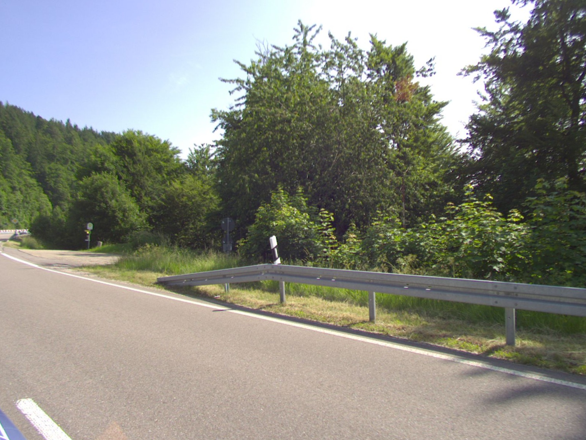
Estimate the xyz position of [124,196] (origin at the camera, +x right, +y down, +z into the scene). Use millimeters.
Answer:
(-18642, -2498, 42309)

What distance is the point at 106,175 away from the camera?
5114 cm

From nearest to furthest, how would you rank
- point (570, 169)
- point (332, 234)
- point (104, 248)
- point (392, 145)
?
point (332, 234) < point (570, 169) < point (392, 145) < point (104, 248)

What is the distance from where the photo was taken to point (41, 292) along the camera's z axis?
9.25 m

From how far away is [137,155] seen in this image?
50183 millimetres

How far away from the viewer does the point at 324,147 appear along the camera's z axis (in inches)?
814

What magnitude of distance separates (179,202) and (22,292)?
39.8m

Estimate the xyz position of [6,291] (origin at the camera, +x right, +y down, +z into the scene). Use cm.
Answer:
(-708, 171, 945)

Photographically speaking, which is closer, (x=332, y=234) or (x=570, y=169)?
(x=332, y=234)

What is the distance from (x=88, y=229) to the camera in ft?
131

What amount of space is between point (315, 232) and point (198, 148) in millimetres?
53044

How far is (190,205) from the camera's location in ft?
159

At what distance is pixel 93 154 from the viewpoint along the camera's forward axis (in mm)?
59467

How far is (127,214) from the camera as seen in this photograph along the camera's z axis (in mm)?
42079

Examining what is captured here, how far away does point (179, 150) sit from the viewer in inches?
2346

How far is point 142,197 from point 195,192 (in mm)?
7007

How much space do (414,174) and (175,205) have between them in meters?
34.2

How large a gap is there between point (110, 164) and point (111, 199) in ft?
36.0

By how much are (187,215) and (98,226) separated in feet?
34.7

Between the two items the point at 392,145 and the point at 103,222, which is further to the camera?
the point at 103,222

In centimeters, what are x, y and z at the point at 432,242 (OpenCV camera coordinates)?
(324, 51, 886)

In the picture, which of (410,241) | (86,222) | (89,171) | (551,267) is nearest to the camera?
(551,267)
